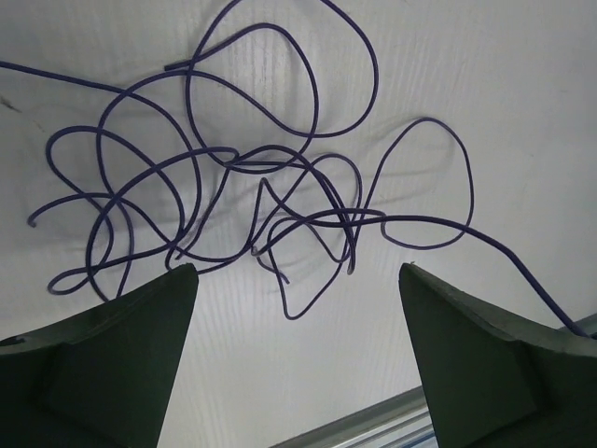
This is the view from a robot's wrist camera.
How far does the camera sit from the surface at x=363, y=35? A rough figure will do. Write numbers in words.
sixteen centimetres

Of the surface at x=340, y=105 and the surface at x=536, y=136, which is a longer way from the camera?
the surface at x=536, y=136

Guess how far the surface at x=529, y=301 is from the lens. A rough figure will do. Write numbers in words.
thirty-six centimetres

